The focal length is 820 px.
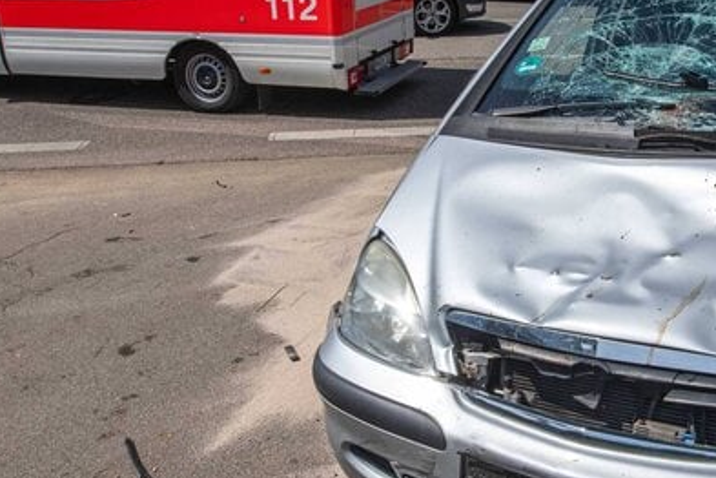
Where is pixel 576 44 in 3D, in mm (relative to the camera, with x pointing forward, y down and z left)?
(2780, -687, -777)

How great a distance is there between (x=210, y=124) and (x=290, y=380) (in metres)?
5.05

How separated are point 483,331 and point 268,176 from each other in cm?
480

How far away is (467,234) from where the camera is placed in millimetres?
2051

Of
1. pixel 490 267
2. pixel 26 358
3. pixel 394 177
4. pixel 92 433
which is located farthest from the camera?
pixel 394 177

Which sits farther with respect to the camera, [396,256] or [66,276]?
[66,276]

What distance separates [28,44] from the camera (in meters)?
8.89

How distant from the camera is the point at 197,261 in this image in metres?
4.88

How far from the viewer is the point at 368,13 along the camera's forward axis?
8.09m

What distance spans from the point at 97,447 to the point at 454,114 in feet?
5.97

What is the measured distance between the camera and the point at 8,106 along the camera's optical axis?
30.5ft

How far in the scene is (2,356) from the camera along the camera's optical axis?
157 inches

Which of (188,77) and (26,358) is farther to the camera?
(188,77)

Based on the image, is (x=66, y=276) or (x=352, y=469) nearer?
(x=352, y=469)

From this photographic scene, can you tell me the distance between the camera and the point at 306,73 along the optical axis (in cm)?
784

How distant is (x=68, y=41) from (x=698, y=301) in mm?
8174

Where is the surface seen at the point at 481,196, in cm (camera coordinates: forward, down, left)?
(215, -12, -34)

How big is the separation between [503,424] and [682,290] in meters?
0.49

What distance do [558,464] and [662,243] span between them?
0.55 metres

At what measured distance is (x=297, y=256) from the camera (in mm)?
4849

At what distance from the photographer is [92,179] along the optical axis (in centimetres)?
670

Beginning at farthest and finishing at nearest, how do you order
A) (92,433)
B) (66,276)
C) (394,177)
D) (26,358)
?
(394,177) > (66,276) > (26,358) > (92,433)

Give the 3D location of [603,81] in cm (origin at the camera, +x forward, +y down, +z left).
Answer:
(257, -52, -81)
